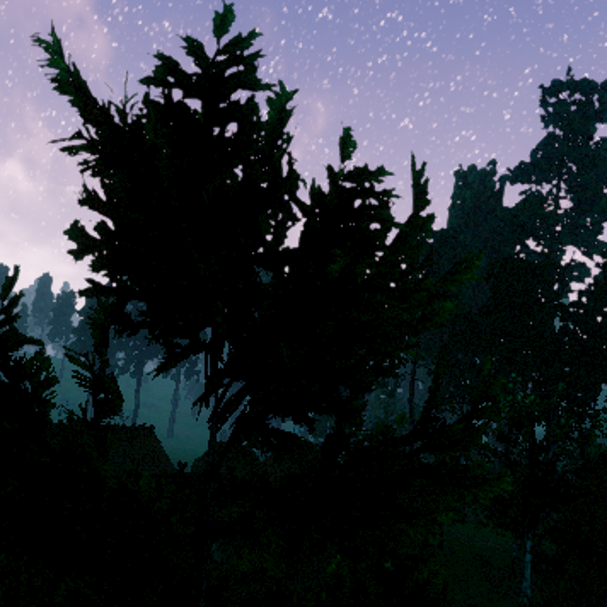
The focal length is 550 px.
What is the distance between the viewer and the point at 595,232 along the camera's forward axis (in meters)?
80.2

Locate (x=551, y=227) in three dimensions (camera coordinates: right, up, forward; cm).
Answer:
(3149, 931, 7459)

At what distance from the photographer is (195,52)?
86.3 inches

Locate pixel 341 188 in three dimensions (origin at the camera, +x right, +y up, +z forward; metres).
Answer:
(0.13, 0.42, 2.13)

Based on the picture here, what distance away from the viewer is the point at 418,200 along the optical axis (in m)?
3.02

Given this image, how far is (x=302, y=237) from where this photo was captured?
2076 millimetres

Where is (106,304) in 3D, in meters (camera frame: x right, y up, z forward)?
(-0.84, -0.01, 2.27)

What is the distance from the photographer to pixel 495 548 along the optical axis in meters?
47.1

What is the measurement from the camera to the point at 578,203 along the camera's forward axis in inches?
3230

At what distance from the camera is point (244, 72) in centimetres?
215

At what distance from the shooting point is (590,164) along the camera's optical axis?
83374 millimetres

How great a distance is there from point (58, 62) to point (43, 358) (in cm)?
105

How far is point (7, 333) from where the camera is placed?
1.96 metres
